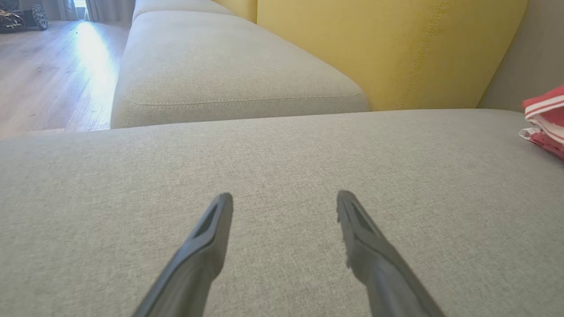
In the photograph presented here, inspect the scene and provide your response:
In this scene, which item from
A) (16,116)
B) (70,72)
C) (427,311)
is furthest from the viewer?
(70,72)

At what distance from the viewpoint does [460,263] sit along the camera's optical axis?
0.577 feet

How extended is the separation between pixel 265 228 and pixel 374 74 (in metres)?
0.607

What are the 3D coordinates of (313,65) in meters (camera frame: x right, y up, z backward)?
(0.081, 0.242, -0.708)

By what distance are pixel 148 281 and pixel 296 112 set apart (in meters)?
0.460

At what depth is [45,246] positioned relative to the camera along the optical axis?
0.159m

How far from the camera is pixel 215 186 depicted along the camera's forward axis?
220 mm

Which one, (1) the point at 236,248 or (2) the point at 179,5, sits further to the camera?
(2) the point at 179,5

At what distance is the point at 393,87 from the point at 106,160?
0.608 m

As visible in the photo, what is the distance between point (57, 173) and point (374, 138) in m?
0.326

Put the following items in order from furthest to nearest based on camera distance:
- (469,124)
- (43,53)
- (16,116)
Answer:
(43,53) → (16,116) → (469,124)

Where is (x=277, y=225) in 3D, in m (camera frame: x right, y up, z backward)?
(-0.003, -0.048, -0.189)

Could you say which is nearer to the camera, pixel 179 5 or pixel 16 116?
pixel 16 116

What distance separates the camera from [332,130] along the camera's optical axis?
0.336 metres

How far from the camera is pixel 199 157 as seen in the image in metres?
0.258

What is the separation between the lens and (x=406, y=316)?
5.6 centimetres

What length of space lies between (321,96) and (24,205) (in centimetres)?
51.8

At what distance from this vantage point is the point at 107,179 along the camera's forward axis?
0.219 meters

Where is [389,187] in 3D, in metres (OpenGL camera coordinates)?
(0.097, -0.026, -0.237)

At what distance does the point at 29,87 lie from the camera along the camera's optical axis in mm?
1284

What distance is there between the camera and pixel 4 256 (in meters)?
0.151

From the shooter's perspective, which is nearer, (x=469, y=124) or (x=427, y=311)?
(x=427, y=311)

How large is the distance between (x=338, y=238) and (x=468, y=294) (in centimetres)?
8.8
